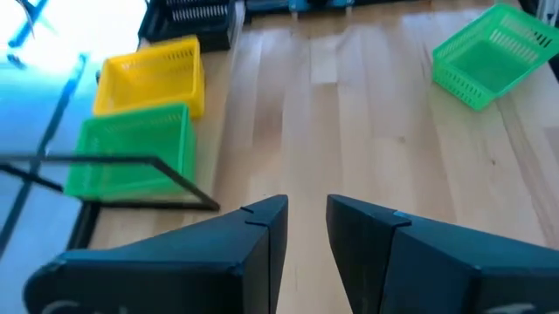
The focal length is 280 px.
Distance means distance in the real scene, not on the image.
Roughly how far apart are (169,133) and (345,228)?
39.6cm

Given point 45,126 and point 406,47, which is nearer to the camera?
point 406,47

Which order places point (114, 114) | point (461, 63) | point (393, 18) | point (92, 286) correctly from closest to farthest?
point (92, 286), point (114, 114), point (461, 63), point (393, 18)

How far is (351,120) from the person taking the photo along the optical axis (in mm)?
464

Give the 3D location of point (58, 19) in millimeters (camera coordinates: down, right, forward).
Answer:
(-1237, -1972, 2464)

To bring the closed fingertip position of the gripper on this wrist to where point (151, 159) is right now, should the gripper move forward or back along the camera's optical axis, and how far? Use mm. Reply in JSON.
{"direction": "forward", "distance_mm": 155}

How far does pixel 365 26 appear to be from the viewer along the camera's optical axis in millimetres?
565

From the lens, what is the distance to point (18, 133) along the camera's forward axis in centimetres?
184.2

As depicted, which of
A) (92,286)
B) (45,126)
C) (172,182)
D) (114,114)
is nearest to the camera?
(92,286)

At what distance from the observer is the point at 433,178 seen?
1.297 ft

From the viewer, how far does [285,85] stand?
523 millimetres

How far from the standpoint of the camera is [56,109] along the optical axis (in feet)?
6.242

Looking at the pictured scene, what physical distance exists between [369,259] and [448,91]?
479 millimetres

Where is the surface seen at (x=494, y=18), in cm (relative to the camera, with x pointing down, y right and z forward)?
(-23.6, 35.5, 46.7)

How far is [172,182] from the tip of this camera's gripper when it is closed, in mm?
245

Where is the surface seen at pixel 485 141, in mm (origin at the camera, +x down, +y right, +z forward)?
(-27, 296, 408)

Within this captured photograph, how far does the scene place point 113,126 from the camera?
1.372ft

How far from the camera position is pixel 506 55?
469mm

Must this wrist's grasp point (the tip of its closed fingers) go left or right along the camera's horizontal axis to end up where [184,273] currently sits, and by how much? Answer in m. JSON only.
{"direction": "left", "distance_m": 0.022}

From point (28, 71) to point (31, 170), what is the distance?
8.380ft

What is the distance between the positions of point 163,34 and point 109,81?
4.89 inches

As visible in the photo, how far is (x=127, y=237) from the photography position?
1.406 feet

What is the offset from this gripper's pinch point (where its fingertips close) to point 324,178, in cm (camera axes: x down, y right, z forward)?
(0.8, 5.3, 31.4)

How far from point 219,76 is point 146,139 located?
160 millimetres

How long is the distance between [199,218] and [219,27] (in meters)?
0.317

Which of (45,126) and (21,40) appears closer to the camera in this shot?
(45,126)
